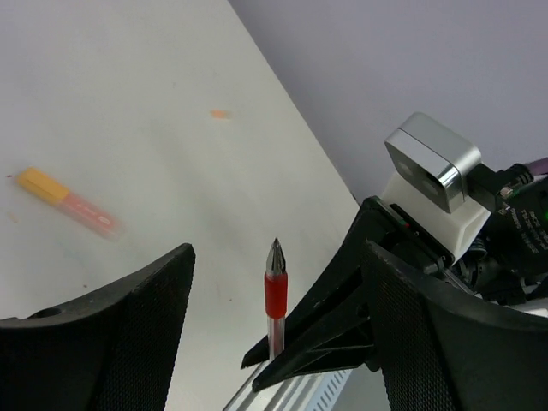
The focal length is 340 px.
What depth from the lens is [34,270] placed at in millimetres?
326

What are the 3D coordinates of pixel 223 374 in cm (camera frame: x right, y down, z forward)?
(-6.8, 20.7, 41.0)

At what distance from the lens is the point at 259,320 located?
1.559 ft

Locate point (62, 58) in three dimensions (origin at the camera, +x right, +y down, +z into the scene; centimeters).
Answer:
(-28.3, -19.3, 43.2)

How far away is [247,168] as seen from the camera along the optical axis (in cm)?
58.0

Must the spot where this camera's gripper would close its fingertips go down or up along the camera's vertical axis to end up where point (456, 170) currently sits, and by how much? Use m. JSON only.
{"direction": "up", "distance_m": 0.035}

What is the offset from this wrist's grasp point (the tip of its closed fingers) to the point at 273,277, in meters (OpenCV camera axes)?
(-0.001, 0.013, 0.002)

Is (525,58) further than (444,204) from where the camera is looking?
Yes

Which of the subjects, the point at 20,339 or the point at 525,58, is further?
the point at 525,58

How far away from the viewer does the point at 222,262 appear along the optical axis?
1.549ft

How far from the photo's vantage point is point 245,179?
1.859ft

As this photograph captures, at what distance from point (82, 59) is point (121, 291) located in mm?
479

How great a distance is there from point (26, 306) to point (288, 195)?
42.0 cm

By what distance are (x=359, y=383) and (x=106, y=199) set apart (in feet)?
1.577

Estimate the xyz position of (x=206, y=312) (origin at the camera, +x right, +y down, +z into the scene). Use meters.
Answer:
(-0.092, 0.135, 0.428)

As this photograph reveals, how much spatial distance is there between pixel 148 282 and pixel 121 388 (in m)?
0.028

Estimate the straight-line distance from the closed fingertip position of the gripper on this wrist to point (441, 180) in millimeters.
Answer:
81

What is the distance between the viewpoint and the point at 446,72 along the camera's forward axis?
2.085ft

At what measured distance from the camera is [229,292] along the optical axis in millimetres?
461

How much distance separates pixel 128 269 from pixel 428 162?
0.347 meters

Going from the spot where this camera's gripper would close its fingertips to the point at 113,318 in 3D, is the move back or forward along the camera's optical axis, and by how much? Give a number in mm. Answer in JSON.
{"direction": "back", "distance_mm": 72}

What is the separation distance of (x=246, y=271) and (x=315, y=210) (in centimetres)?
22.5

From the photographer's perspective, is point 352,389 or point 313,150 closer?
point 352,389

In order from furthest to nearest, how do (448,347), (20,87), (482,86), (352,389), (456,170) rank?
1. (482,86)
2. (352,389)
3. (20,87)
4. (456,170)
5. (448,347)

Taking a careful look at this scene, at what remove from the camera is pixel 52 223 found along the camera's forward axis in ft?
1.153

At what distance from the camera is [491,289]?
0.262 m

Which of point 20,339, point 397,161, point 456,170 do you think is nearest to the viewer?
point 20,339
